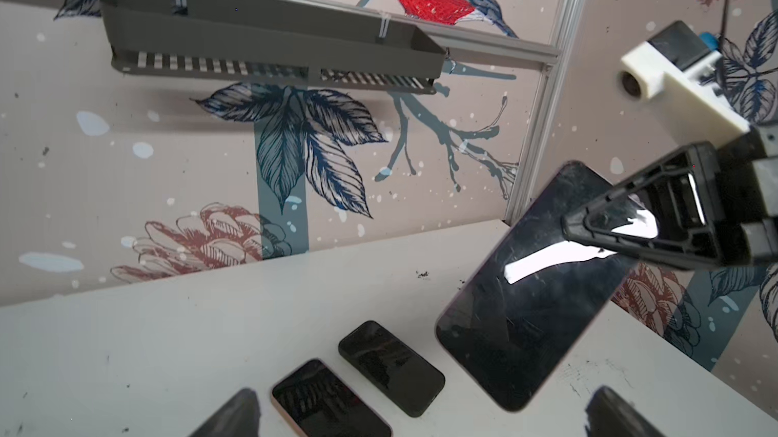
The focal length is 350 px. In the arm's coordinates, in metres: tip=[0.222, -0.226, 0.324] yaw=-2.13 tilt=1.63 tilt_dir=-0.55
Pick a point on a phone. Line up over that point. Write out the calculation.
Phone: at (398, 371)
Where the gripper would land: below the picture
Gap right in the picture ≈ 0.022 m
Gap up in the picture ≈ 0.286 m
Picture right, in the arm's axes = (cos(yaw), sin(yaw)) = (cos(-2.13), sin(-2.13)) = (-0.531, -0.848)
Picture up, in the arm's axes = (-sin(yaw), cos(yaw)) = (0.848, -0.531)
Move = gap right × picture right + gap up × picture up = 0.022 × (-0.531, -0.848) + 0.286 × (0.848, -0.531) = (0.231, -0.171) m
New position = tip + move = (0.222, -0.226) + (0.231, -0.171) = (0.453, -0.397) m
Distance to move = √(0.231² + (-0.171)²) = 0.287 m
Lined up to begin with (within 0.02 m)? 0.287 ≥ 0.02, so no
